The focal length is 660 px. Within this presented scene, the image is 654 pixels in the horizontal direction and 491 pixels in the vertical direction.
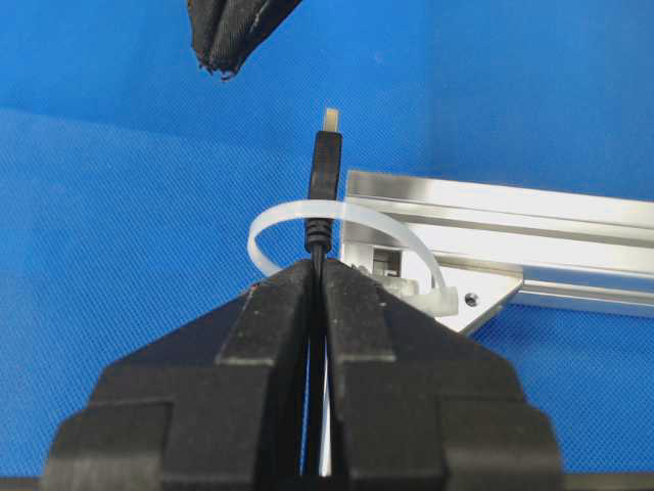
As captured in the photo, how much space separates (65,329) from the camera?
8.49 inches

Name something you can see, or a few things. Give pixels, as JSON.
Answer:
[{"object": "wire", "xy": [325, 169]}]

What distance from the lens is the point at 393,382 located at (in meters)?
0.080

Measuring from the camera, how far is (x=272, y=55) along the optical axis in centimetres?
28.1

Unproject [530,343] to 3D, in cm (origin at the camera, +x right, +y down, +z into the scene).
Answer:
(7.0, 3.0, 22.3)

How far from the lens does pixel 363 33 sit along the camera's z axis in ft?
0.954

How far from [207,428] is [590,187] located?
22.2cm

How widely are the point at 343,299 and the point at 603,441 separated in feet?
0.437

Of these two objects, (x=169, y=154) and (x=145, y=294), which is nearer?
(x=145, y=294)

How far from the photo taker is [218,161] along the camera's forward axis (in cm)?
25.2

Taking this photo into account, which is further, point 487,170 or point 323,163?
point 487,170

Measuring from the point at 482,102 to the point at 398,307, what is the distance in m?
0.185

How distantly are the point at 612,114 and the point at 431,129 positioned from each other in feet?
0.255

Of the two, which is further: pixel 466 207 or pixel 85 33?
pixel 85 33

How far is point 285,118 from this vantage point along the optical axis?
26.4 centimetres

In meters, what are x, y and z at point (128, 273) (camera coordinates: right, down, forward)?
(-0.066, 0.006, 0.227)

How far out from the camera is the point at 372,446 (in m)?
0.070

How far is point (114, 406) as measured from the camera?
7.5 centimetres
